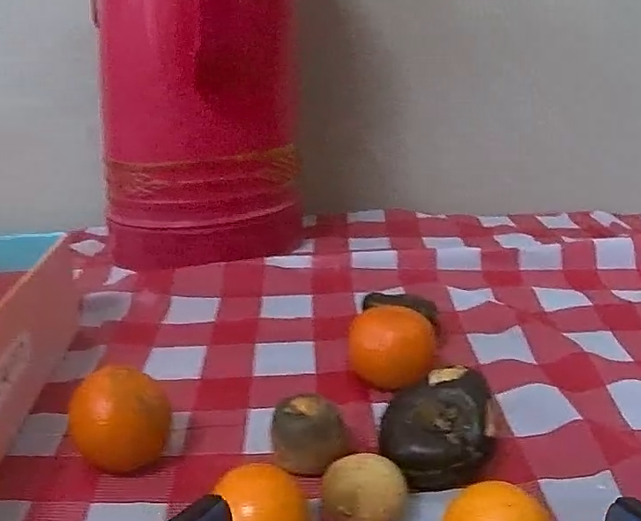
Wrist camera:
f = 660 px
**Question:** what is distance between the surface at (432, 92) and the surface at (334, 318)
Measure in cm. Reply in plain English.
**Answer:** The surface at (334, 318) lies at a distance from the surface at (432, 92) of about 27.8 cm.

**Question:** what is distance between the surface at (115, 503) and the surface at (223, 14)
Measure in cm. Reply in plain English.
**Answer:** The surface at (223, 14) lies at a distance from the surface at (115, 503) of about 27.9 cm.

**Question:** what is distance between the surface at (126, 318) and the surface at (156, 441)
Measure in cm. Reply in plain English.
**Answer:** The surface at (156, 441) lies at a distance from the surface at (126, 318) of about 15.3 cm.

